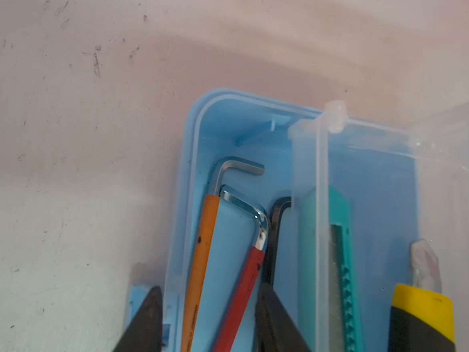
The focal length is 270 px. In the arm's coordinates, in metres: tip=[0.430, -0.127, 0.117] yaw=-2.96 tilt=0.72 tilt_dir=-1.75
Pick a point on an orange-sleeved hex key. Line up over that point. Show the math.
Orange-sleeved hex key: at (230, 163)
Spot straight below the gripper: (161, 258)
Gap right in the picture ≈ 0.051 m
Gap up in the picture ≈ 0.065 m
Picture right, in the arm's axes = (cos(yaw), sin(yaw)) = (cos(-2.96), sin(-2.96)) = (-0.984, -0.181)
Picture up, in the arm's axes = (-sin(yaw), cos(yaw)) = (0.181, -0.984)
Move = gap right × picture right + gap up × picture up = 0.051 × (-0.984, -0.181) + 0.065 × (0.181, -0.984) = (-0.038, -0.073) m
New position = tip + move = (0.430, -0.127) + (-0.038, -0.073) = (0.392, -0.200) m
Length of the move = √((-0.038)² + (-0.073)²) = 0.082 m
Lined up to begin with (within 0.02 m)? 0.082 ≥ 0.02, so no
